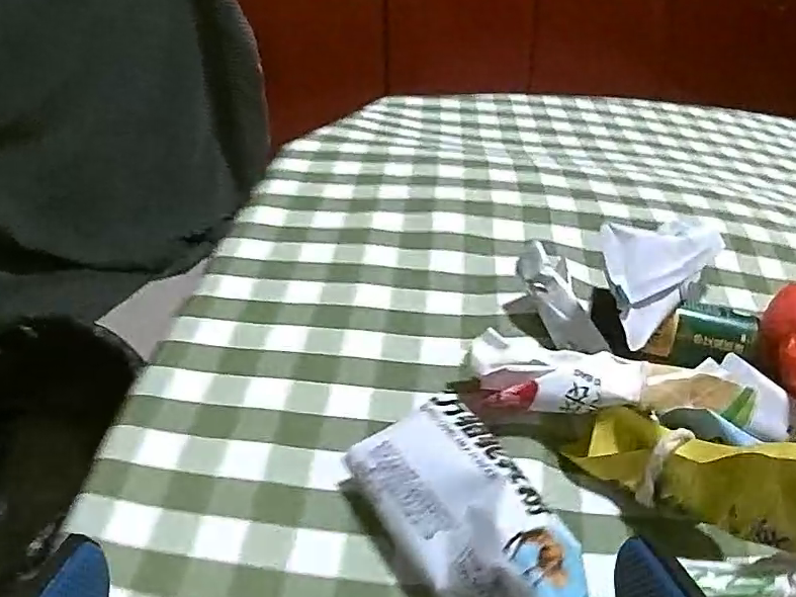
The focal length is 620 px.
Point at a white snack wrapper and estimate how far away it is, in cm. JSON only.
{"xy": [477, 534], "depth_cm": 14.3}
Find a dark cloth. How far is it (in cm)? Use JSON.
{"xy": [17, 118], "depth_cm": 105.3}
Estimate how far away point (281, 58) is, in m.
1.156
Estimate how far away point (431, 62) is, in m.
1.217
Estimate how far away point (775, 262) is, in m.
0.269
